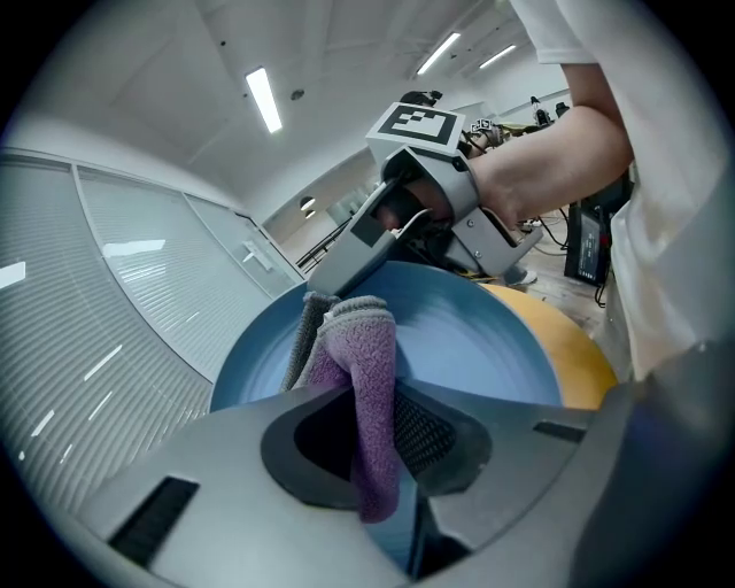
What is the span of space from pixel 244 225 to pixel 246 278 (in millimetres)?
1583

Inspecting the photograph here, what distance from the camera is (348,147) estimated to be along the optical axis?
3142mm

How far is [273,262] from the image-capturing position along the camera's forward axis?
2453 mm

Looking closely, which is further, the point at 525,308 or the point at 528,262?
the point at 528,262

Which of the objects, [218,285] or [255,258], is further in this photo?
[255,258]

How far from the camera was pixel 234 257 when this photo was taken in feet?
4.60

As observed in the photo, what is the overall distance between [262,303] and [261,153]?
3.32 m

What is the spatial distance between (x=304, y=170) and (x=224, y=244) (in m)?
2.64

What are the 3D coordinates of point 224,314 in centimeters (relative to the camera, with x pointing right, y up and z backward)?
(-87.7, -13.8, -85.4)

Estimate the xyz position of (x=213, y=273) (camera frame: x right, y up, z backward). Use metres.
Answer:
(-1.100, 0.120, -0.960)

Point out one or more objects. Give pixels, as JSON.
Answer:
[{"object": "plate", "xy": [482, 346]}, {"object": "cloth", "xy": [365, 392]}]

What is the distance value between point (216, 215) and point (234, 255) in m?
0.71

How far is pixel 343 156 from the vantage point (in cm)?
319.0

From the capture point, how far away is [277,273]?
2.26 m

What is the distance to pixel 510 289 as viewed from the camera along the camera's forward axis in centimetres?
41.2

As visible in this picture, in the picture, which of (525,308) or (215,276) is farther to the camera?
(215,276)

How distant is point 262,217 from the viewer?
10.107ft

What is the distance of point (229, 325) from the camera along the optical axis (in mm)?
832
